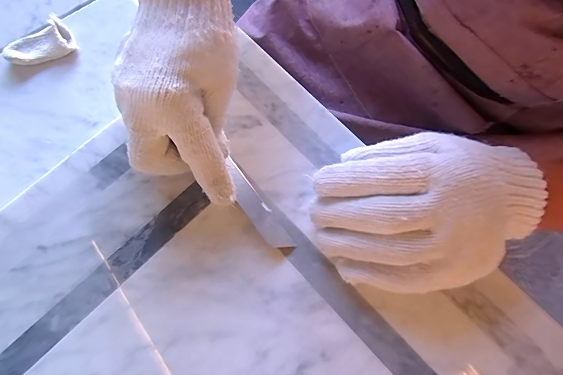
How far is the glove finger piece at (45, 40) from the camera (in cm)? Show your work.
Opposite edges: (11, 63), (65, 24)
Actual size ≈ 5.8 cm
Size in the image = √((65 - 11)² + (63 - 24)²) = 67 px
Focal length ≈ 340 px
Distance from the camera = focal length × actual size / size in the image = 340 × 5.8 / 67 = 29.4 cm
